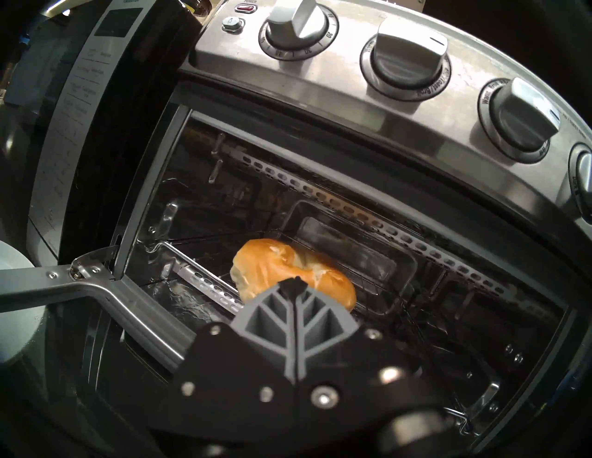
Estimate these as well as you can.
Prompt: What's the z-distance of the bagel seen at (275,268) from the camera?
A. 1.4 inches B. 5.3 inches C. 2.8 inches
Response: B.

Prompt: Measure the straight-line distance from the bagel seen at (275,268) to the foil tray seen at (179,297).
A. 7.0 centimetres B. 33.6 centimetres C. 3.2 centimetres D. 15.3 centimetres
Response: D.

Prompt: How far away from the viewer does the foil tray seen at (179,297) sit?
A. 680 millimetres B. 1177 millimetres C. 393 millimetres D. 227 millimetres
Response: D.

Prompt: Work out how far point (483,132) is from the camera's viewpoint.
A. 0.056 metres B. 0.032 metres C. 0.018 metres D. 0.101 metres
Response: D.

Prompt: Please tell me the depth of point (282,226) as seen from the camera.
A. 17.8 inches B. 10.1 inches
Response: A.

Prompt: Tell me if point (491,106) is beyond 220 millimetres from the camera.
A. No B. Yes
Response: A.

